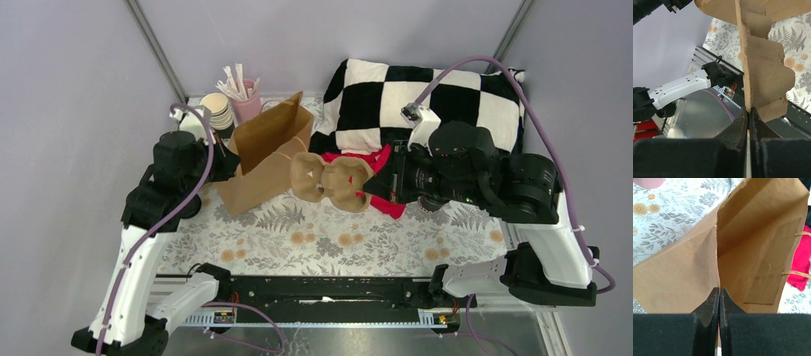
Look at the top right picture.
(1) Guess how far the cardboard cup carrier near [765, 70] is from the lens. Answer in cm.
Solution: 12.5 cm.
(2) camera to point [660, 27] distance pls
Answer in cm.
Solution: 73.5 cm.
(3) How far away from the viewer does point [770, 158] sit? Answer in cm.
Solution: 3.0 cm.
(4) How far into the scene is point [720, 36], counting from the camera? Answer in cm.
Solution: 77.4 cm.
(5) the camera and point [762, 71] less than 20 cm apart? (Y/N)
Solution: Y.
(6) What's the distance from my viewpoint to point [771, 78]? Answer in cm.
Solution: 12.5 cm.
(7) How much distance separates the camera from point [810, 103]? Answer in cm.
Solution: 48.0 cm.
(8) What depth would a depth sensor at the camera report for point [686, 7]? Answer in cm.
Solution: 75.6 cm.
